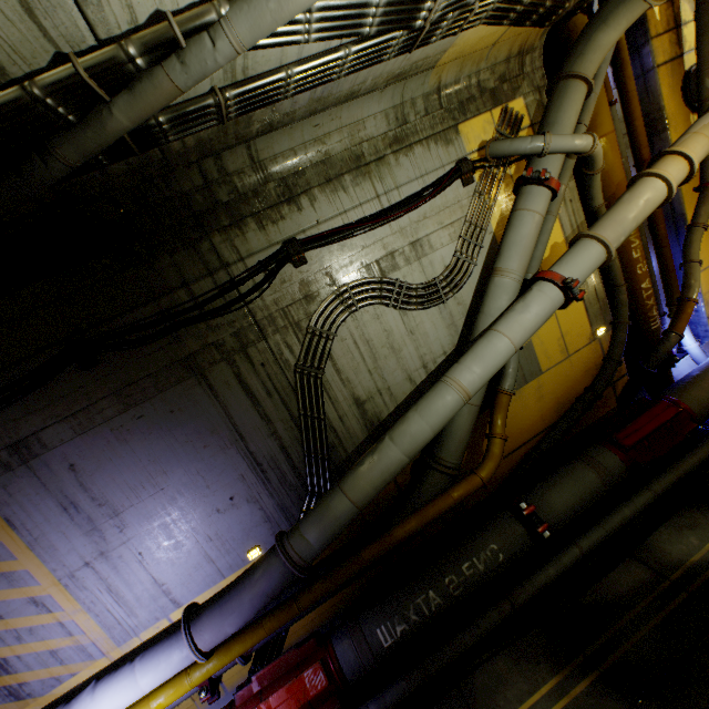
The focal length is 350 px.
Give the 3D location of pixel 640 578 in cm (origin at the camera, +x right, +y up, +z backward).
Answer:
(383, -300, -474)

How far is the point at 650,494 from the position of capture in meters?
5.42

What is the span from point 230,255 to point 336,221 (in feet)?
5.15

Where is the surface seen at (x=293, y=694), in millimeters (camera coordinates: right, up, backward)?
(-806, -4449, -4645)

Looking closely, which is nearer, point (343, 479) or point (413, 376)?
point (343, 479)

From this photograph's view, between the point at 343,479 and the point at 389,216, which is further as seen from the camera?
the point at 389,216

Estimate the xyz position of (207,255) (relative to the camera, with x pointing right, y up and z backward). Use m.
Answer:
(-1.96, 1.33, -4.74)

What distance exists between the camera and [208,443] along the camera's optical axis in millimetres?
5062

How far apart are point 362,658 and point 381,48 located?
7.26 meters

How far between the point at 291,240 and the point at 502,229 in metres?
3.55

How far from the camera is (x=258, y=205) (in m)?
4.84

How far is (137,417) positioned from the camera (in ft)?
15.6

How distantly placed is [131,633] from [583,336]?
351 inches

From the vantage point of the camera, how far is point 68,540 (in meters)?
4.71

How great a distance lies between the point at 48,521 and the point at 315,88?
20.1 feet

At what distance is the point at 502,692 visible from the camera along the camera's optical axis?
4.32 metres

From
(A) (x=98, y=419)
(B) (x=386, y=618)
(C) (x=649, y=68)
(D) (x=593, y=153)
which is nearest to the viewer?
(A) (x=98, y=419)

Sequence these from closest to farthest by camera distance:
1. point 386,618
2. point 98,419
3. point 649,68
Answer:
point 98,419 → point 386,618 → point 649,68

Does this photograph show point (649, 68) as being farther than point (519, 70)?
Yes

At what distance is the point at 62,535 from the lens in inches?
185

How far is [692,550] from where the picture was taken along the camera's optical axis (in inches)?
188

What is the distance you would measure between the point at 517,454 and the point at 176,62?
7189 millimetres

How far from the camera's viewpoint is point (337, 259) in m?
5.24
